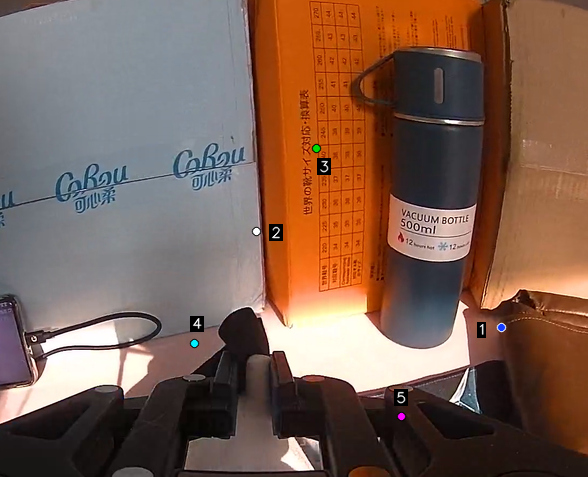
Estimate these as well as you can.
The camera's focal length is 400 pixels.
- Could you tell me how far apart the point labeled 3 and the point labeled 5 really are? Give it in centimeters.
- 24.8 cm
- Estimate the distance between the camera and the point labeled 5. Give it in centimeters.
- 7.1 cm
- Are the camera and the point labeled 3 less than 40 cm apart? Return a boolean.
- true
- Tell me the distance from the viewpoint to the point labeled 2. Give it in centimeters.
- 33.3 cm
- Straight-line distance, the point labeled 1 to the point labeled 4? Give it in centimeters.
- 26.4 cm
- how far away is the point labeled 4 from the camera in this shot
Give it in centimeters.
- 32.6 cm
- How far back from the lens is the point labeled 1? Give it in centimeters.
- 30.6 cm
